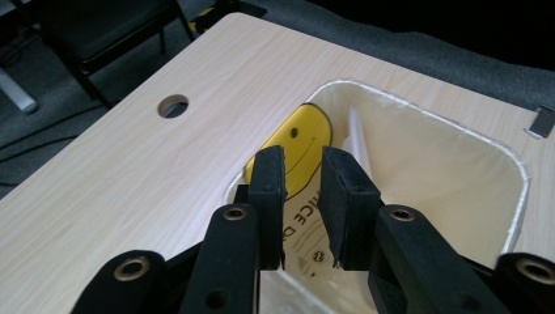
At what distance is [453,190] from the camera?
0.797ft

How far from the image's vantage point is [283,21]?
1562mm

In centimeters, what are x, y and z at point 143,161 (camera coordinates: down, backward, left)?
(0.6, -39.1, 18.5)

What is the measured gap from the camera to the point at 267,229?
0.08 m

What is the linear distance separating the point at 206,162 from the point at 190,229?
0.09 meters

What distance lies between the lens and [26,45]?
171.2 cm

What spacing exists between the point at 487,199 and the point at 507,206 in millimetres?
28

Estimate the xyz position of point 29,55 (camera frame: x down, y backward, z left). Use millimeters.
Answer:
(-595, -1649, 1451)

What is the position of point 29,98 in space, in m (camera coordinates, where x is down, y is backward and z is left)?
(-0.288, -1.387, 1.222)

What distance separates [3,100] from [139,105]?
157.9cm

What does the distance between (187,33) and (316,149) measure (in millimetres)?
1133

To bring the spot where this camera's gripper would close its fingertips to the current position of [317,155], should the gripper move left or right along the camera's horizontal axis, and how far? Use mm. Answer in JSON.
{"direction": "right", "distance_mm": 24}

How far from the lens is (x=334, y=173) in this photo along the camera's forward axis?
0.09 meters

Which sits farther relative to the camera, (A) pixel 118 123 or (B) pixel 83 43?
(B) pixel 83 43

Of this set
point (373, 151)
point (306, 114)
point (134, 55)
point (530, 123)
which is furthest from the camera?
point (134, 55)

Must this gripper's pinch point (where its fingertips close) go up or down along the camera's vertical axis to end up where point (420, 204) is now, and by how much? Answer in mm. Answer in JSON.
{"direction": "down", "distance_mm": 39}

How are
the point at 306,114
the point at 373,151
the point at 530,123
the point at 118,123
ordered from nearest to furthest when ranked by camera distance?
the point at 306,114 → the point at 373,151 → the point at 530,123 → the point at 118,123

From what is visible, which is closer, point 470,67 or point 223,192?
point 223,192

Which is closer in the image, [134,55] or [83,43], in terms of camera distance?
[83,43]

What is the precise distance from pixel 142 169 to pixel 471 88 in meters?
1.36

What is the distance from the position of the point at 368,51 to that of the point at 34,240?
141.3 centimetres

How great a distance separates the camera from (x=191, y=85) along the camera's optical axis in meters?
0.46

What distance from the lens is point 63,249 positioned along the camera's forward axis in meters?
0.33

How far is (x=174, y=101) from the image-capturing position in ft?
1.48

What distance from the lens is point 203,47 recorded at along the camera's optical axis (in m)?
0.51

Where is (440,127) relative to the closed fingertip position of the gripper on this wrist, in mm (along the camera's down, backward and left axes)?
(-30, -99, -113)

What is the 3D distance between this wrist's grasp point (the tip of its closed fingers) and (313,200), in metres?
0.13
